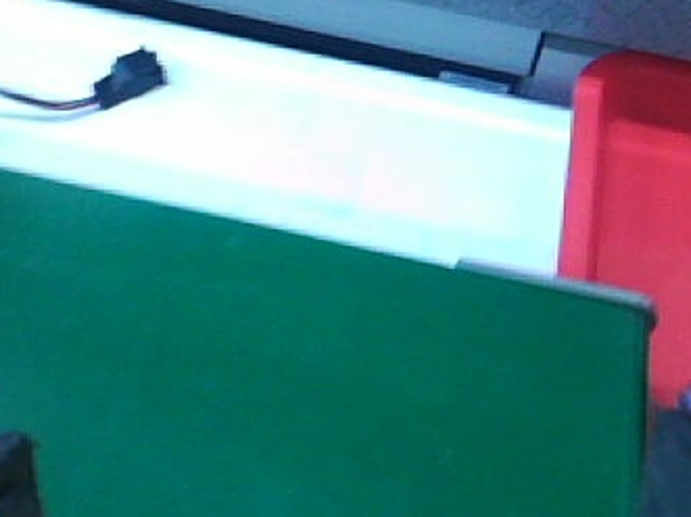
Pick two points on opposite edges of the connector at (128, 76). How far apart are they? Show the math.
True span ≈ 3.6 cm
Endpoints: (95, 90), (159, 64)
Apparent span = sqrt((159 - 95)^2 + (90 - 64)^2) = 69 px
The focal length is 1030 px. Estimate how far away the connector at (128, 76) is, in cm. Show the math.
Depth = focal length * true span / apparent span = 1030 * 3.6 / 69 = 53.7 cm
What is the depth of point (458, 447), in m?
0.358
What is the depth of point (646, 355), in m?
0.388
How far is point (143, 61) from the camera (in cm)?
54.1
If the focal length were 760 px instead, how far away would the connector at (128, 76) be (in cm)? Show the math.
Depth = focal length * true span / apparent span = 760 * 3.6 / 69 = 39.7 cm
